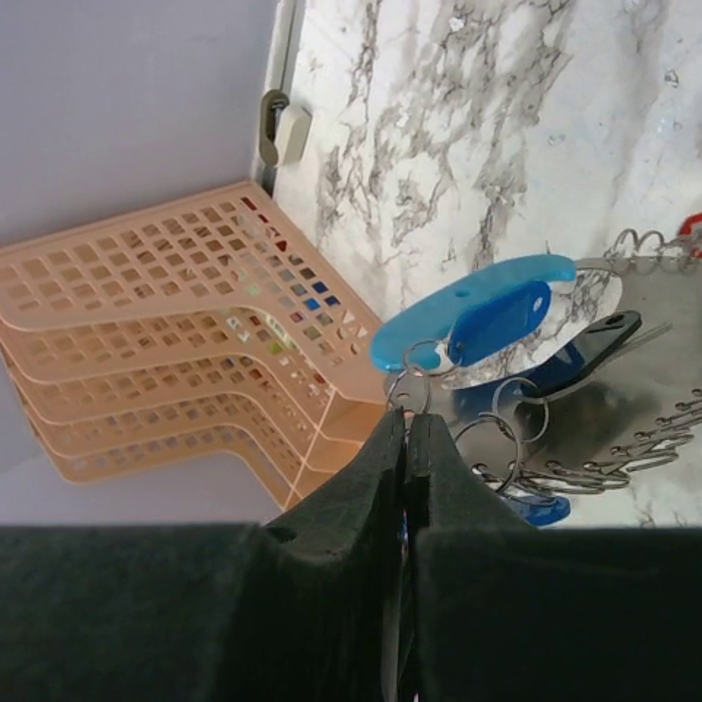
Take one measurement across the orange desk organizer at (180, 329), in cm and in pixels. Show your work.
True size ≈ 36.3 cm
Opposite edges: (26, 411), (373, 315)
Size in the image = √((373 − 26)² + (411 − 315)²) = 360 px
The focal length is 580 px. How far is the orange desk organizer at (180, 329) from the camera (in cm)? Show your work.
Depth = focal length × true size / size in the image = 580 × 36.3 / 360 = 58.5 cm
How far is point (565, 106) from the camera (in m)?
0.352
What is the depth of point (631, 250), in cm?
36.4
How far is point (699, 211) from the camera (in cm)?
32.5
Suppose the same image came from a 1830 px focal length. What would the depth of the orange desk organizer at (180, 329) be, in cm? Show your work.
Depth = focal length × true size / size in the image = 1830 × 36.3 / 360 = 184.5 cm
